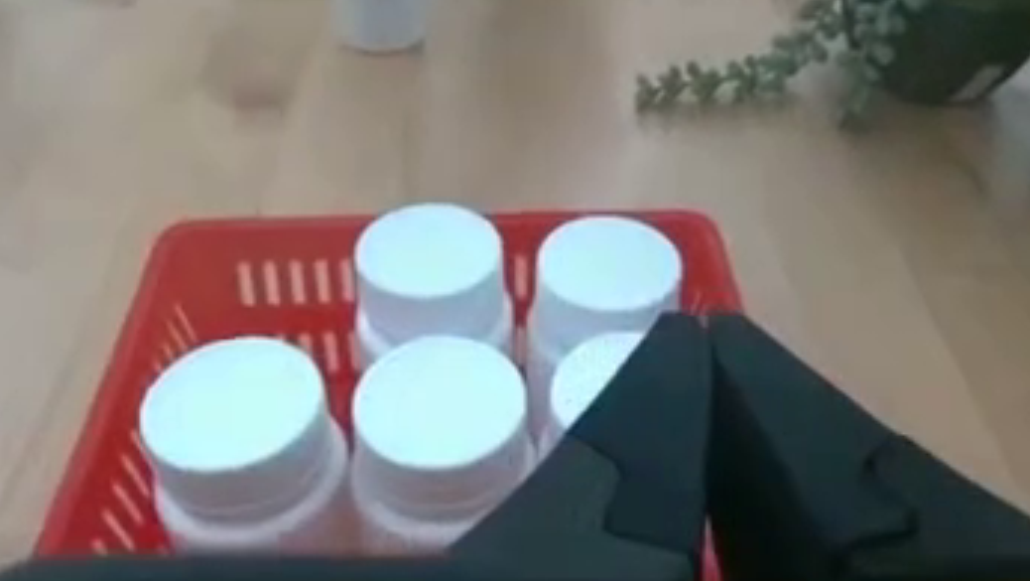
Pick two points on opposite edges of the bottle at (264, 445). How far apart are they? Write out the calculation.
Physical size ≈ 3.9 cm
Edges: (144, 450), (343, 443)
Size in the image = √((343 − 144)² + (450 − 443)²) = 199 px
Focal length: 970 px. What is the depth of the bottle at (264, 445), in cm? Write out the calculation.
Depth = focal length × physical size / size in the image = 970 × 3.9 / 199 = 19.0 cm
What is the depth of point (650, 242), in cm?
25.1
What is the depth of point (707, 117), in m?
0.431
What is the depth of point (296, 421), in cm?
19.7
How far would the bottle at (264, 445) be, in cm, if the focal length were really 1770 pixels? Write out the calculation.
Depth = focal length × physical size / size in the image = 1770 × 3.9 / 199 = 34.7 cm
